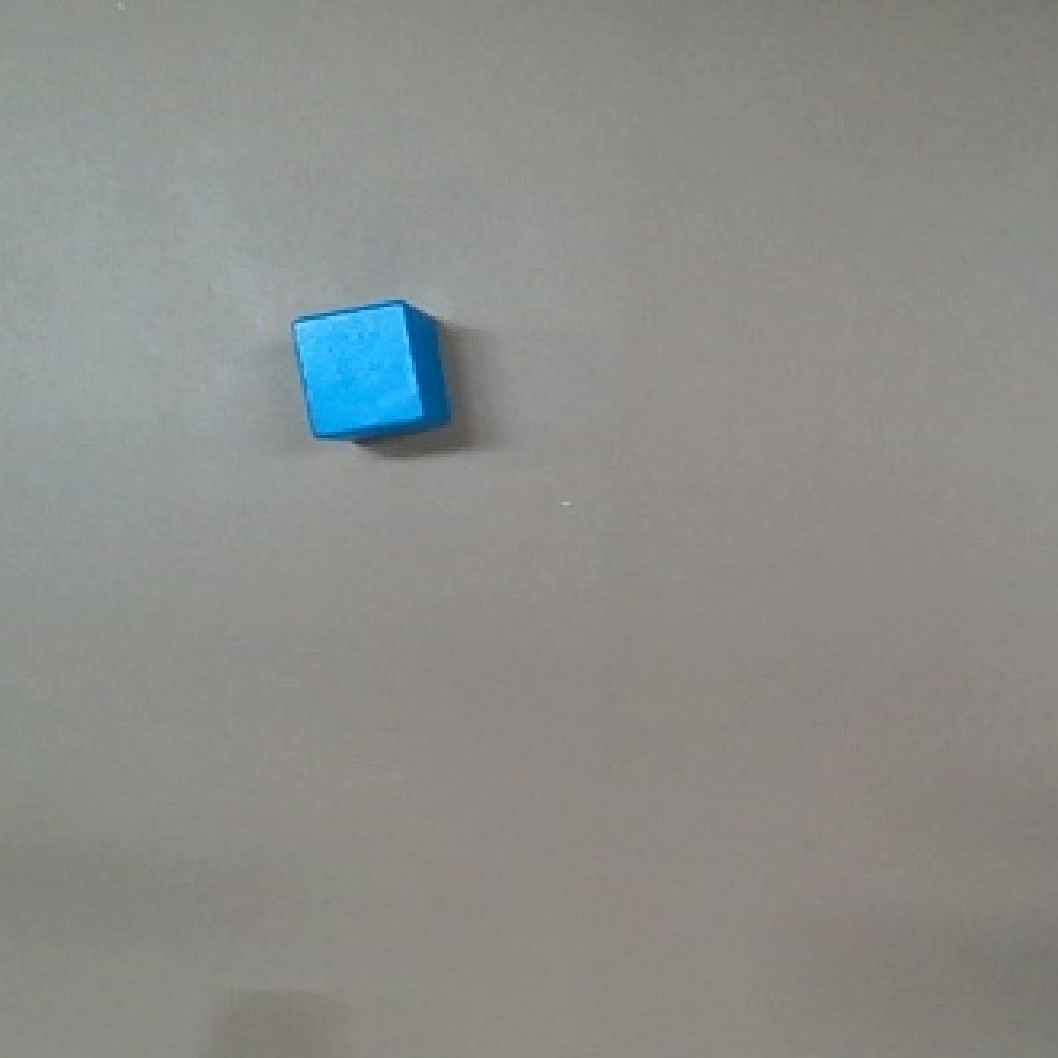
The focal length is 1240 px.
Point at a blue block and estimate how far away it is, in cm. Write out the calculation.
Location: (372, 362)
Opposite edges: (305, 384), (440, 359)
Size in the image = sqrt((440 - 305)**2 + (384 - 359)**2) = 137 px
Real size ~ 5.7 cm
Distance = focal length * real size / size in the image = 1240 * 5.7 / 137 = 51.6 cm
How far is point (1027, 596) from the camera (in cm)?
55.6
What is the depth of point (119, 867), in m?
0.597
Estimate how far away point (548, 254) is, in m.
0.546
